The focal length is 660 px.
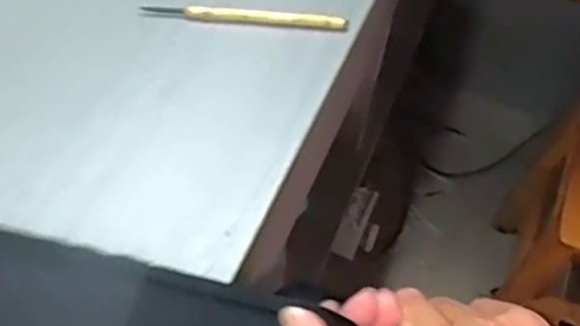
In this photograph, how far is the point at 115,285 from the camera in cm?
33.2

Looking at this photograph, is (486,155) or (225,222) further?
(486,155)

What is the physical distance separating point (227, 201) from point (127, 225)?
0.192 ft

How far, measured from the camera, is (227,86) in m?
0.434

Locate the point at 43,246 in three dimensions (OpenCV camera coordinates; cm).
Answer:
(-12.9, 4.3, 34.0)

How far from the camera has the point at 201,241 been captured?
363mm

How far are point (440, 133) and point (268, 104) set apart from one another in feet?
3.078

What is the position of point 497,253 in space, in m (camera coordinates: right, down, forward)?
(0.382, 0.166, 1.221)

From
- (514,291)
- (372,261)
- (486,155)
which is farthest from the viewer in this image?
(486,155)

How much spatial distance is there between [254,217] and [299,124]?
73 millimetres

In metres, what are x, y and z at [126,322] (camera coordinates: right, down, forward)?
(-0.081, 0.079, 0.324)

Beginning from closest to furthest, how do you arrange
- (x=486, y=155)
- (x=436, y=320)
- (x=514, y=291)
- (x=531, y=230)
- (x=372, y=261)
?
(x=436, y=320), (x=514, y=291), (x=531, y=230), (x=372, y=261), (x=486, y=155)

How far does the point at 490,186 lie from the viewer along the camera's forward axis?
1308 millimetres

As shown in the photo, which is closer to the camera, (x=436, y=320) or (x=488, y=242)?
(x=436, y=320)

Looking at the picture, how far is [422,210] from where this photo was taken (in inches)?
48.52

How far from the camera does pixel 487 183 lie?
51.48 inches

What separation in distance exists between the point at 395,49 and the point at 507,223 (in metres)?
0.390

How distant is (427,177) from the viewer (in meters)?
1.271

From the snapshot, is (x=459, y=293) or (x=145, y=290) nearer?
(x=145, y=290)

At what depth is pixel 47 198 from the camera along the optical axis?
37.6 cm

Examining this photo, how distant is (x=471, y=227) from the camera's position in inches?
48.89

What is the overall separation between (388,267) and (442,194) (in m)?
0.185

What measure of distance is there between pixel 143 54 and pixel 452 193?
3.046 feet
